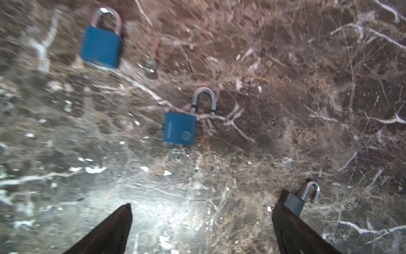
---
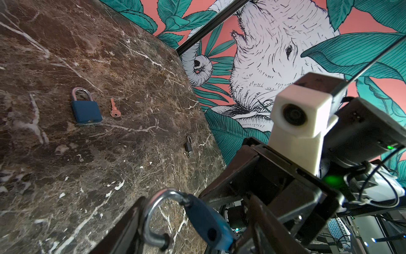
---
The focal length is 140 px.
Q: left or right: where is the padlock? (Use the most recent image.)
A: left
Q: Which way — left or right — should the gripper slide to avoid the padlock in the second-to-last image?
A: right
